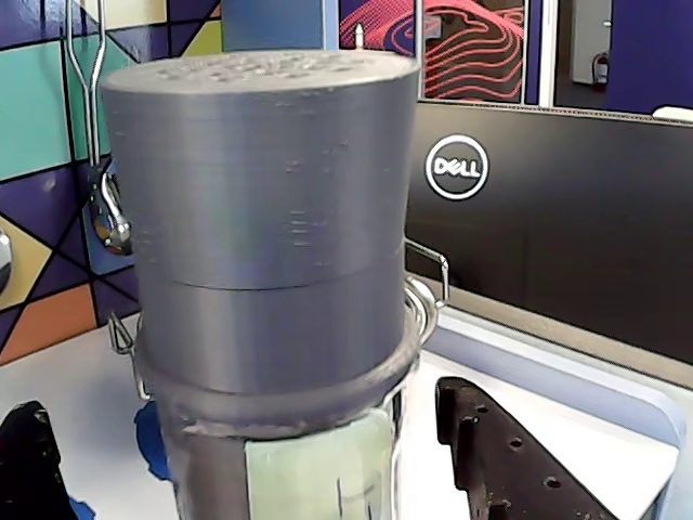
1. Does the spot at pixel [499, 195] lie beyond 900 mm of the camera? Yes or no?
No
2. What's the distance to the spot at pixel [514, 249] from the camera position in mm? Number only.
608
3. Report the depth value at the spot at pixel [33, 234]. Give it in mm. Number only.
278
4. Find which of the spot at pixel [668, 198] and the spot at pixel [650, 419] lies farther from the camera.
spot at pixel [668, 198]
